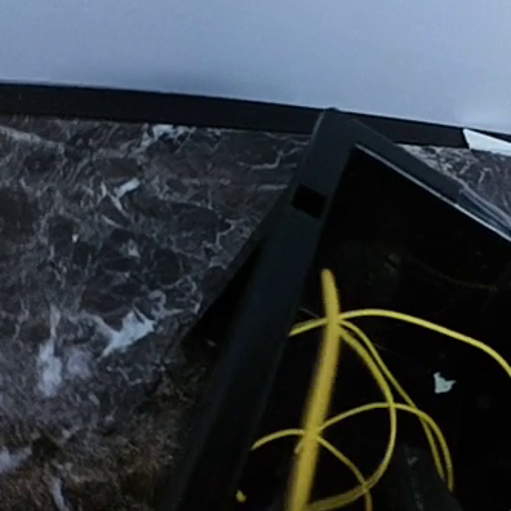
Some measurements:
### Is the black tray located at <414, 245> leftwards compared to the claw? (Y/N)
N.

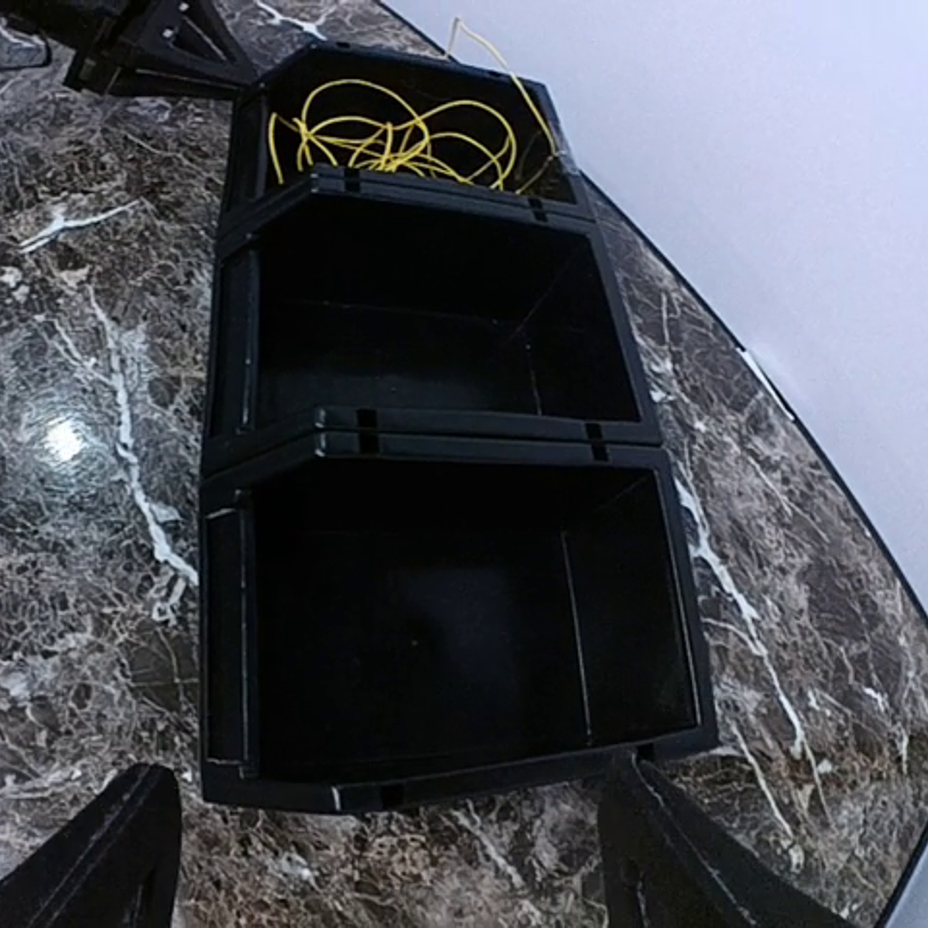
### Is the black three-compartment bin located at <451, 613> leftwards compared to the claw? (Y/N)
N.

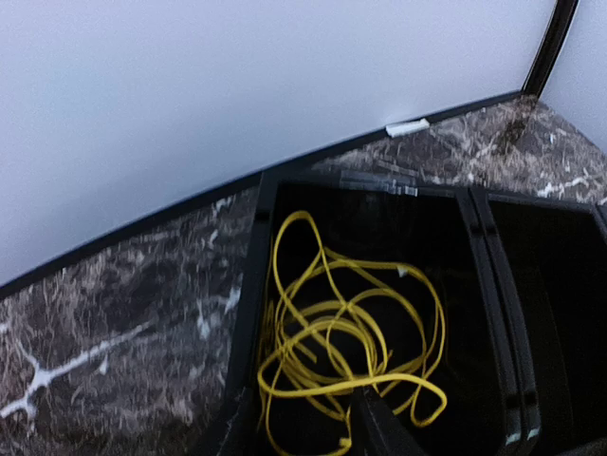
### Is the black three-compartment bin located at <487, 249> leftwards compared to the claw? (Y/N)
N.

